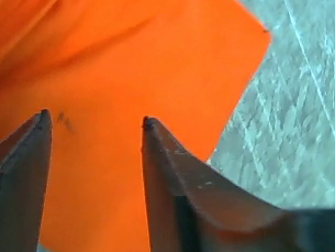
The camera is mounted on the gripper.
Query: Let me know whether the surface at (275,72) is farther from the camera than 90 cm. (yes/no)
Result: no
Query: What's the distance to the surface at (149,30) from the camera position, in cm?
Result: about 27.2 cm
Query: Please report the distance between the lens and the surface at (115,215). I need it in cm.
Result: about 25.5 cm
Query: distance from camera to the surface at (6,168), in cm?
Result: about 9.2 cm
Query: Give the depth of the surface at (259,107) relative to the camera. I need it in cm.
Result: about 35.9 cm
